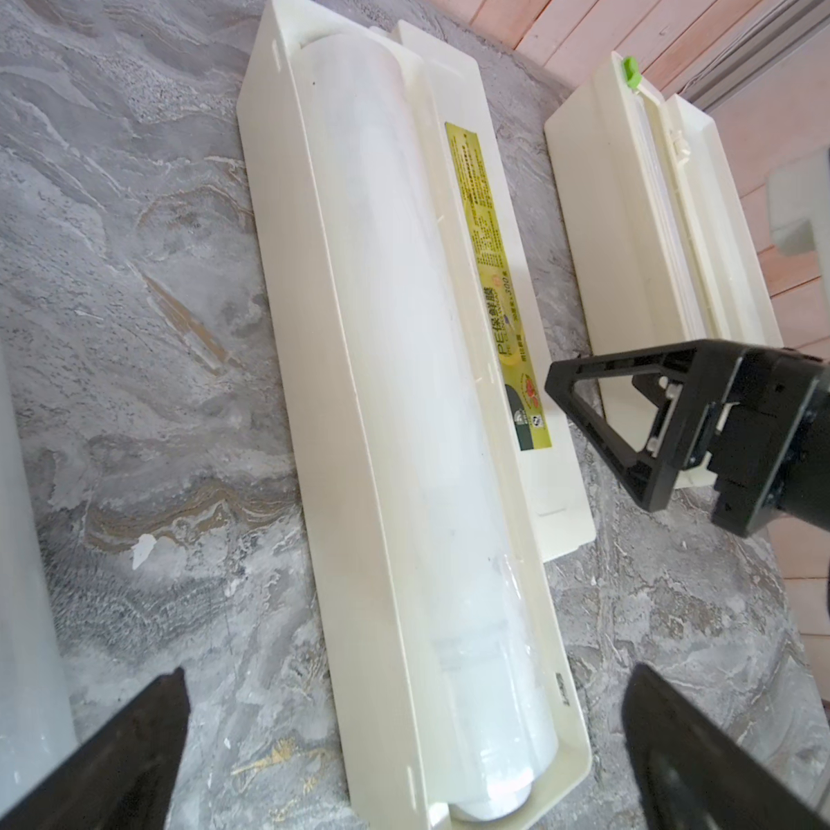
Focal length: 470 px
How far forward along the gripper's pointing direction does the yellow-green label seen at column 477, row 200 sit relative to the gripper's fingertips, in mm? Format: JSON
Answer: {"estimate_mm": 258}
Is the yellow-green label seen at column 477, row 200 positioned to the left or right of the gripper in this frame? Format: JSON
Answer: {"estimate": "right"}
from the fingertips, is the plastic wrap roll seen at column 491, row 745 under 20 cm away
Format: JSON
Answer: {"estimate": true}
